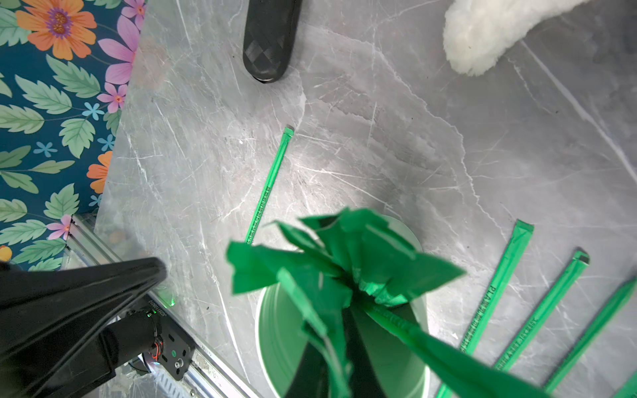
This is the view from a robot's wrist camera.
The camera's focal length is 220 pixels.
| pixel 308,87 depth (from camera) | 29.5 centimetres. |
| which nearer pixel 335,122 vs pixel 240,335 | Pixel 335,122. |
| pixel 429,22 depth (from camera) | 24.3 centimetres. |
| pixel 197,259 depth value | 37.3 centimetres. |
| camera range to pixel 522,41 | 21.5 centimetres. |
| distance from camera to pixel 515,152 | 21.9 centimetres. |
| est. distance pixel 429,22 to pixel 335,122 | 14.0 centimetres. |
